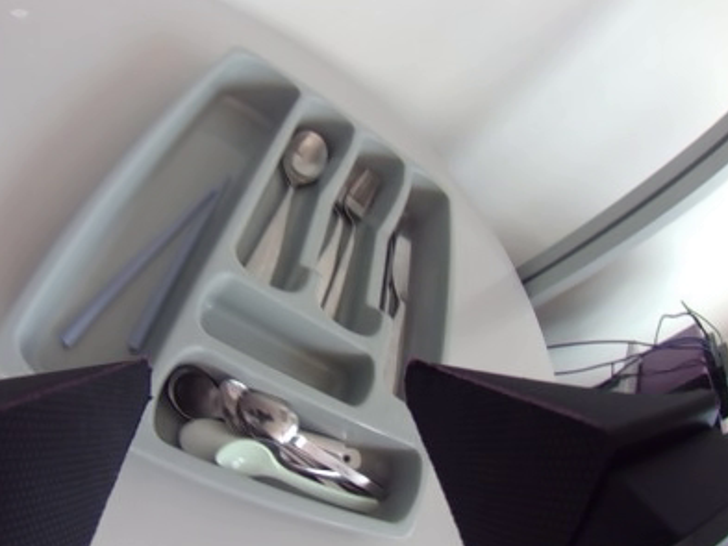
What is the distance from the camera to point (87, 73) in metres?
0.297

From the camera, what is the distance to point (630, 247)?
51.6 cm

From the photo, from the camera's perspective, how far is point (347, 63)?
61.9cm

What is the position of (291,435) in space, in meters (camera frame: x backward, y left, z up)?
(-0.252, 0.043, -0.104)

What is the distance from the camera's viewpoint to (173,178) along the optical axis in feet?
0.998

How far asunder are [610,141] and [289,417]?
2.473 ft

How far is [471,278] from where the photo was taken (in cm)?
52.2

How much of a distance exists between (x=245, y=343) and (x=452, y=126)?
1.893 ft

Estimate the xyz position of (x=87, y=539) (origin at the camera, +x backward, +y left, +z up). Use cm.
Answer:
(-6.0, 5.3, -5.7)

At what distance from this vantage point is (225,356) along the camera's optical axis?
22.1 centimetres

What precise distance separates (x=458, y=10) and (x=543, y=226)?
0.496 metres

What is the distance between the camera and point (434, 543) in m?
0.298

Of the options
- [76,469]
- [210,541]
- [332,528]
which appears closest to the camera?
[76,469]

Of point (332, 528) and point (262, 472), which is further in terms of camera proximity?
point (332, 528)

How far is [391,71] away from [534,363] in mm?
488

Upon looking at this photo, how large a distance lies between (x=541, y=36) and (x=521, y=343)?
0.465 metres

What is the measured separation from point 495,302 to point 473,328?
3.32 inches

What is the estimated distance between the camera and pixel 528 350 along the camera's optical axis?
537 millimetres

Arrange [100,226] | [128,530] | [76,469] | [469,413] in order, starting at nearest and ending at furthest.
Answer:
[76,469] < [469,413] < [128,530] < [100,226]

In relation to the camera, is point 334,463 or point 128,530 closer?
point 128,530

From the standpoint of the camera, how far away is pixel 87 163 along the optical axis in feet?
0.854

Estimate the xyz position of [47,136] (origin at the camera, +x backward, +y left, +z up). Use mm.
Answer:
(-244, 239, 107)

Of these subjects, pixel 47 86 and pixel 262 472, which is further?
pixel 47 86
